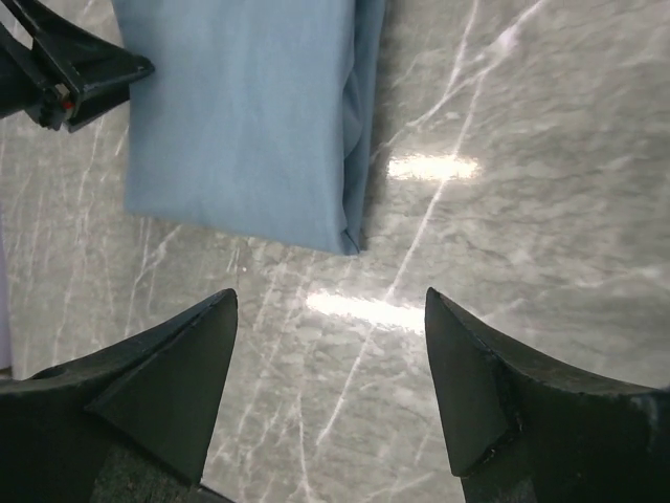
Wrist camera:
Q1. In three-dimensional space, how far apart are the spot at pixel column 108, row 330 and the spot at pixel column 578, row 82?
1. 55.8 cm 2. 87.8 cm 3. 217.2 cm 4. 138.1 cm
A1. 1

Q2. I'm wondering how far the spot at pixel column 465, row 77 is from the spot at pixel column 578, row 27.
1. 6.9 cm 2. 12.7 cm
A2. 1

Q3. how far apart the spot at pixel column 514, row 104 and the spot at pixel column 103, row 89
1. 60.5 cm 2. 33.4 cm
A3. 2

Q4. Let me know the depth of the spot at pixel column 108, row 330.
1. 36.9 cm 2. 52.0 cm
A4. 2

Q5. What depth does the camera see the spot at pixel column 465, row 77 at?
1. 9.5 cm 2. 5.5 cm 3. 16.2 cm 4. 27.7 cm
A5. 4

